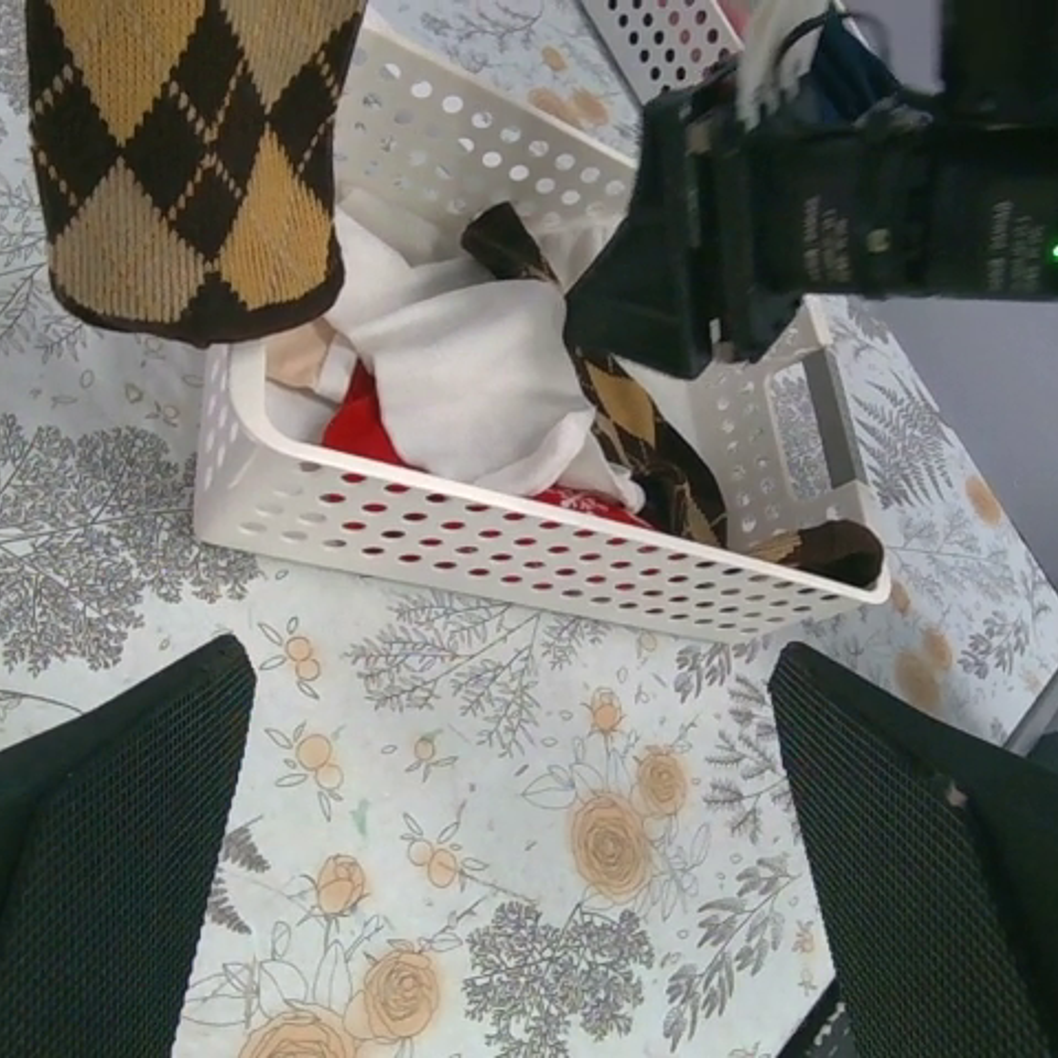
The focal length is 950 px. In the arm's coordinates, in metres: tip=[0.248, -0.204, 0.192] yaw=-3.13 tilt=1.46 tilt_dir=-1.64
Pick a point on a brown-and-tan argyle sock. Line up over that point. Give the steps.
Brown-and-tan argyle sock: at (184, 87)
Where the gripper would land: (175, 879)
Gap right in the picture ≈ -0.070 m
Gap up in the picture ≈ 0.118 m
Picture right, in the arm's axes = (cos(yaw), sin(yaw)) = (cos(-3.13), sin(-3.13)) = (-1.000, -0.012)
Picture up, in the arm's axes = (-sin(yaw), cos(yaw)) = (0.012, -1.000)
Move = gap right × picture right + gap up × picture up = -0.070 × (-1.000, -0.012) + 0.118 × (0.012, -1.000) = (0.071, -0.117) m
New position = tip + move = (0.248, -0.204) + (0.071, -0.117) = (0.319, -0.321) m
Distance to move = √(0.071² + (-0.117)²) = 0.137 m
Already lined up (within 0.02 m)? 0.137 ≥ 0.02, so no
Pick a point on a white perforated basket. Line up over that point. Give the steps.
White perforated basket: at (457, 153)
Where the gripper would land: (175, 879)
Gap right in the picture ≈ 0.047 m
Gap up in the picture ≈ 0.308 m
Picture right, in the arm's axes = (cos(yaw), sin(yaw)) = (cos(-3.13), sin(-3.13)) = (-1.000, -0.012)
Picture up, in the arm's axes = (-sin(yaw), cos(yaw)) = (0.012, -1.000)
Move = gap right × picture right + gap up × picture up = 0.047 × (-1.000, -0.012) + 0.308 × (0.012, -1.000) = (-0.043, -0.309) m
New position = tip + move = (0.248, -0.204) + (-0.043, -0.309) = (0.205, -0.513) m
Distance to move = √((-0.043)² + (-0.309)²) = 0.312 m
Already lined up (within 0.02 m)? 0.312 ≥ 0.02, so no
